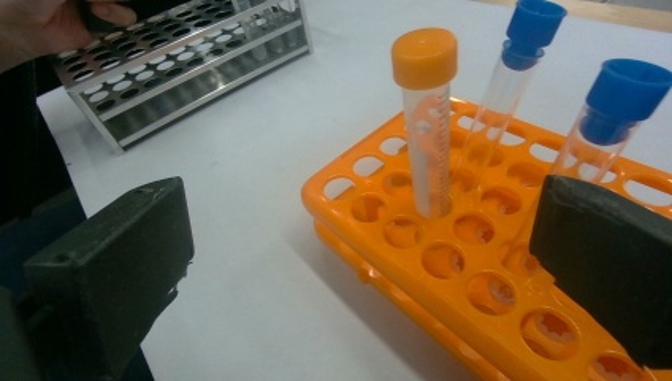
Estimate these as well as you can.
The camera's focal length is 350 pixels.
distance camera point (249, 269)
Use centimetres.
21.9
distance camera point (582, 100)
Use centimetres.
27.8
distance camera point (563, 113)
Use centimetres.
27.1
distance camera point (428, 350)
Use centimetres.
16.9
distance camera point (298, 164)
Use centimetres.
28.1
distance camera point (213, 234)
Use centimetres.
24.4
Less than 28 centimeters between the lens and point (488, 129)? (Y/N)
Y.
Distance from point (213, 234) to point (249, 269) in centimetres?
4.5
